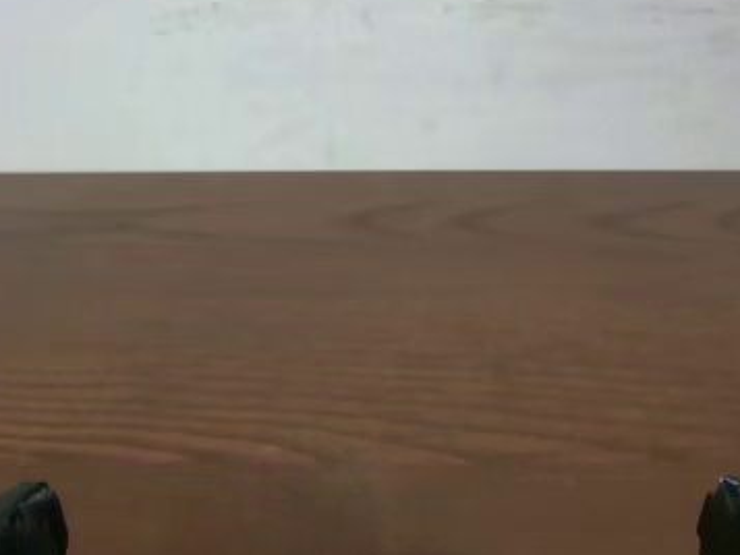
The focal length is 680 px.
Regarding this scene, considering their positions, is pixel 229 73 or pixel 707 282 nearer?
pixel 707 282

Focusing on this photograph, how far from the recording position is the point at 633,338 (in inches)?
15.42

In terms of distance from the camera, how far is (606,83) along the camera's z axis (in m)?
0.553

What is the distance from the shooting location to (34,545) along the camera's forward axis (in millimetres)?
88

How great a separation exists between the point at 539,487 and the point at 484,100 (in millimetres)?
358

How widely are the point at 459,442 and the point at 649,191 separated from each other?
13.21 inches

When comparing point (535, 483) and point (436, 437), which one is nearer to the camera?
point (535, 483)

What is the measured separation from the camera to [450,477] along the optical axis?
308mm

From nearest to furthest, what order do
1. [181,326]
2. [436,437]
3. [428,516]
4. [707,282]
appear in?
[428,516] < [436,437] < [181,326] < [707,282]

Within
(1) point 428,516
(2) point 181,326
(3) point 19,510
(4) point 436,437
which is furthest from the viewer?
(2) point 181,326

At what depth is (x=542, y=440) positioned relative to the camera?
0.325 m

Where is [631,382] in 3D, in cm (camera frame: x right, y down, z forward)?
(14.1, 5.6, 35.8)

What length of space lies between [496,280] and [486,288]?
0.014 meters

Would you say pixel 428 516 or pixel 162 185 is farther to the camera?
pixel 162 185

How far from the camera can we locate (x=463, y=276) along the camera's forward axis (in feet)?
1.487

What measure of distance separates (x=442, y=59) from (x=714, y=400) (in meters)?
0.337

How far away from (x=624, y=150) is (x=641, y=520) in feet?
1.256

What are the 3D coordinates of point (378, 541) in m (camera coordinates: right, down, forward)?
(0.004, 0.110, 0.281)

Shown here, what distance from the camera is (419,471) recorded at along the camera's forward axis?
0.311 metres

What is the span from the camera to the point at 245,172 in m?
0.606

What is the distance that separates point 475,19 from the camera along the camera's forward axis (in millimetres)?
530

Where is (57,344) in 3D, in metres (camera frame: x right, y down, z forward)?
(-0.184, 0.040, 0.400)

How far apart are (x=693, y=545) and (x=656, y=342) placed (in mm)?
139
